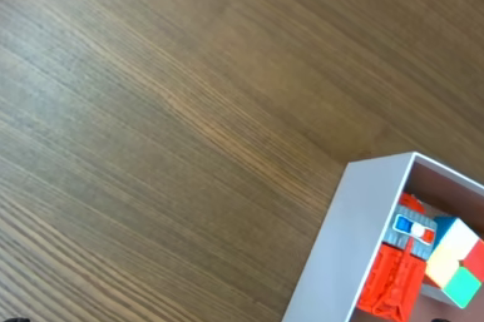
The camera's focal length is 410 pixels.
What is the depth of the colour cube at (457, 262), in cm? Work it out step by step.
Real span: about 5.7 cm
Opposite edges: (444, 300), (470, 229)
Span in the image = sqrt((470 - 444)^2 + (300 - 229)^2) = 76 px
Depth = focal length * real span / span in the image = 410 * 5.7 / 76 = 30.8 cm
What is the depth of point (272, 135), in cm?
32.9
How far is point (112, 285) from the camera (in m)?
0.307
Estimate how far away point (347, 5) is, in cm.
34.2
